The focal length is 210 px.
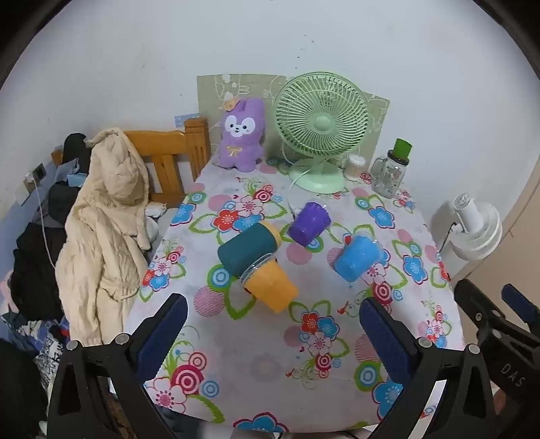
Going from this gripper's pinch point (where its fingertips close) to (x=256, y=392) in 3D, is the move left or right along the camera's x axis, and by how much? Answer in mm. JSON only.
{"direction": "left", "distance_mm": 23}

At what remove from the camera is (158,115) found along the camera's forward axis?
555 mm

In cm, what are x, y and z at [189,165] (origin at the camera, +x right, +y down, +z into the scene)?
(-30.8, -26.2, 70.7)

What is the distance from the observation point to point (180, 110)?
21.63 inches

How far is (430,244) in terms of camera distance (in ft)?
1.516

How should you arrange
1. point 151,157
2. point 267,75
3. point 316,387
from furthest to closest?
point 151,157 → point 267,75 → point 316,387

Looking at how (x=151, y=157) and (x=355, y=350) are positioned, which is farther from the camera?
(x=151, y=157)

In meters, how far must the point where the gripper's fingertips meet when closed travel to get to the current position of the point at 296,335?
0.222

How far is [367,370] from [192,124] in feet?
2.462

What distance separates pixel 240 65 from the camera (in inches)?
17.44

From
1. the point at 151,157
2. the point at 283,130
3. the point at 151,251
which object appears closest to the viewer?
the point at 283,130

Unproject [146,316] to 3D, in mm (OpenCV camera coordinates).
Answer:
(-223, 145, 299)

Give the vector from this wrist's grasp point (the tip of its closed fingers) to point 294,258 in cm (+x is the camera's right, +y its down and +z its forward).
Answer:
(4.5, 1.1, 27.8)

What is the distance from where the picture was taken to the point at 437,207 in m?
0.731

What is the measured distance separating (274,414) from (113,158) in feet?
2.538

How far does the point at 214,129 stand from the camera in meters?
0.605

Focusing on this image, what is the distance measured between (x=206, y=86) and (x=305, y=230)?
1.731 ft

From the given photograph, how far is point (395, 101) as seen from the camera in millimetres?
463

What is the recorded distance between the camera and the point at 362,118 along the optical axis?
0.359m

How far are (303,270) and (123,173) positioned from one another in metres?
0.613

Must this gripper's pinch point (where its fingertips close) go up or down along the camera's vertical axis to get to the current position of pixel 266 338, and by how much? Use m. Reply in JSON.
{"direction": "down", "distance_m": 0.129}

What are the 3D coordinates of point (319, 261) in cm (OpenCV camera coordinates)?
(9.5, 5.2, 40.8)

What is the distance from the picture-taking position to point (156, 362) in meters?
0.067

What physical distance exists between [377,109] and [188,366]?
788mm

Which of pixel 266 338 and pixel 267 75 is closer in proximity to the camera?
pixel 266 338

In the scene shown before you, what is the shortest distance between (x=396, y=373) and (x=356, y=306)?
1.021 feet

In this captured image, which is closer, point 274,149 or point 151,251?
point 151,251
